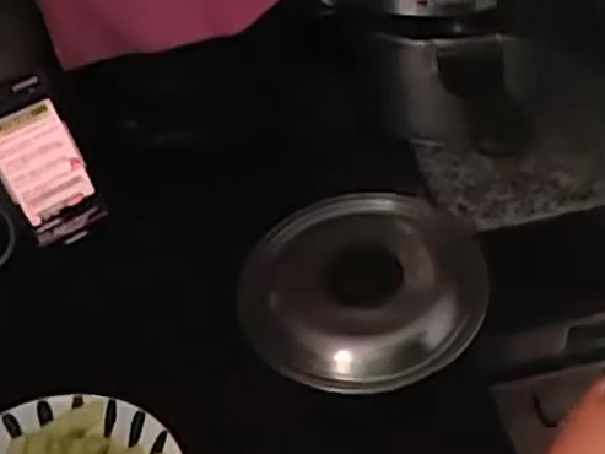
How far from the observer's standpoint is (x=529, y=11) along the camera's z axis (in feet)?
2.429

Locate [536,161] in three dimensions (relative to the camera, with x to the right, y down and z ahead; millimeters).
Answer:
(221, -61, 799)

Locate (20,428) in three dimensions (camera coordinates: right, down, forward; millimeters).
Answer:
(-203, 147, 629)

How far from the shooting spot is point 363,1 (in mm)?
712

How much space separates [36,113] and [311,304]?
28.3 centimetres

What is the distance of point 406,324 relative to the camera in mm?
693

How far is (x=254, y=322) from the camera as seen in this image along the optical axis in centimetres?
73.6

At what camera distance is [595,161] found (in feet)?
2.659

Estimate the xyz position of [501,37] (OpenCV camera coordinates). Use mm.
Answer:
(167, -157, 717)

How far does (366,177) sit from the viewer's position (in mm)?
858

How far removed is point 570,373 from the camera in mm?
818

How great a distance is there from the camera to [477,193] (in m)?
0.801

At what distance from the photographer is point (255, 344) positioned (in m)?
0.710

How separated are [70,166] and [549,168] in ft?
1.427

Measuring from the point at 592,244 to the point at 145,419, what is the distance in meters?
0.458

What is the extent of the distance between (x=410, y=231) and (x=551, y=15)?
227 millimetres
